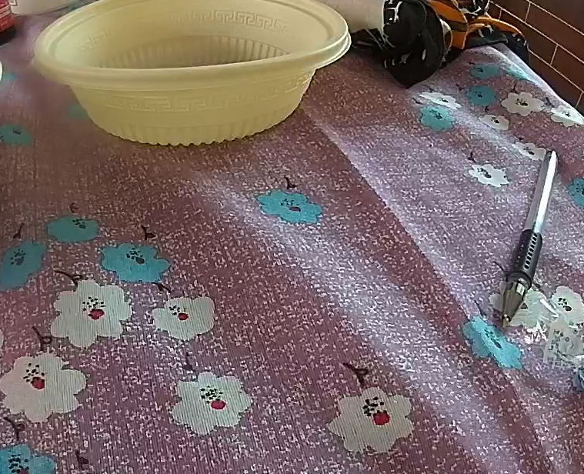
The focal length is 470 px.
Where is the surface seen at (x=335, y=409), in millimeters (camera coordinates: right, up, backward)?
(12, -46, -121)

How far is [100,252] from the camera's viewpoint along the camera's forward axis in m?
0.155

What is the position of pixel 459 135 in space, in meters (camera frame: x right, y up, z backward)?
(0.089, 0.057, -0.239)

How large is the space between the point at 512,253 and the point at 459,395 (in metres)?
0.076

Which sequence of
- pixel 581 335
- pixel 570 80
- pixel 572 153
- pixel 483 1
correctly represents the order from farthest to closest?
1. pixel 570 80
2. pixel 483 1
3. pixel 572 153
4. pixel 581 335

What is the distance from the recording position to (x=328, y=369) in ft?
0.427

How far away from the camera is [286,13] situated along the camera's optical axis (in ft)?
0.802

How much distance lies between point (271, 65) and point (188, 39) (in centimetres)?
12.0

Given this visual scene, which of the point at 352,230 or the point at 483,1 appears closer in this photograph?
the point at 352,230

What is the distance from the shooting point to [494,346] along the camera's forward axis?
0.142 m

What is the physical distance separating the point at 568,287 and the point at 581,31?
33.55 inches

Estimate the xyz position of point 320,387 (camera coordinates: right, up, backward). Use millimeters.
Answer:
(8, -41, -126)

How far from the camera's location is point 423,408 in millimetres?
124

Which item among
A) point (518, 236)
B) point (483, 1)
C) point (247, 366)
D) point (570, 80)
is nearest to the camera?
point (247, 366)

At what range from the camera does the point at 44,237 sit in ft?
0.518

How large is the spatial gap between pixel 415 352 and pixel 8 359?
12.4 cm

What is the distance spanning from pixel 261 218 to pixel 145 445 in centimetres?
9.2

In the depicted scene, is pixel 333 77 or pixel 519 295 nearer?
pixel 519 295

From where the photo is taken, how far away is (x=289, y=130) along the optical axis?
220 millimetres

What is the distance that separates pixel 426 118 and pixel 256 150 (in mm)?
102

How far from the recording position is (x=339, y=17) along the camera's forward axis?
0.219m

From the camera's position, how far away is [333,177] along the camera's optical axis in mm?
196
